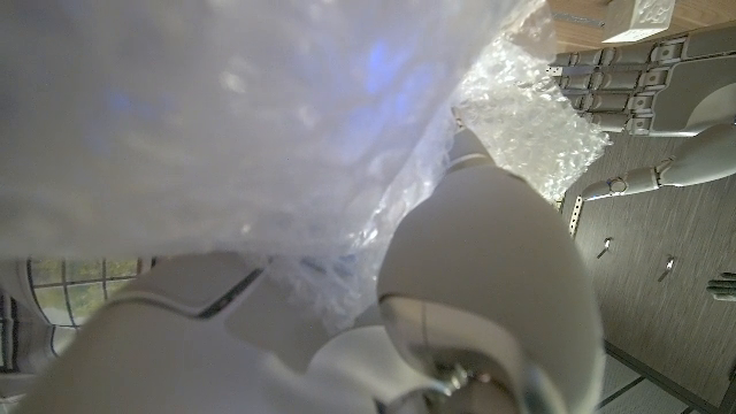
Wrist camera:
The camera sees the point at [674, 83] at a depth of 253 millimetres.
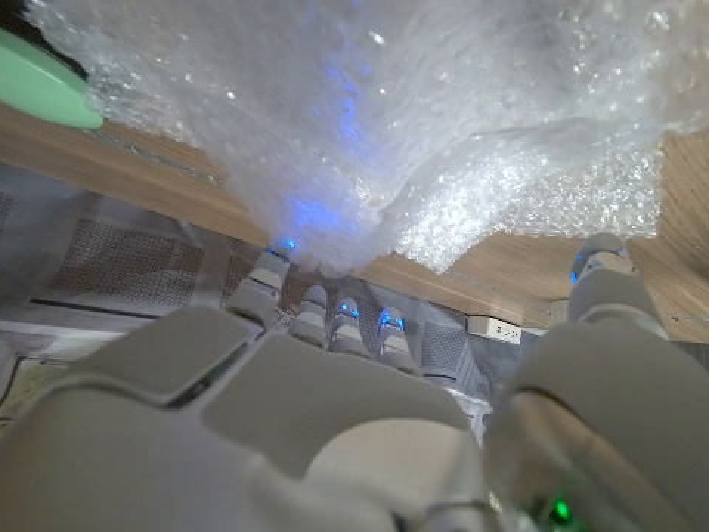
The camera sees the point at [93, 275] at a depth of 512 millimetres.
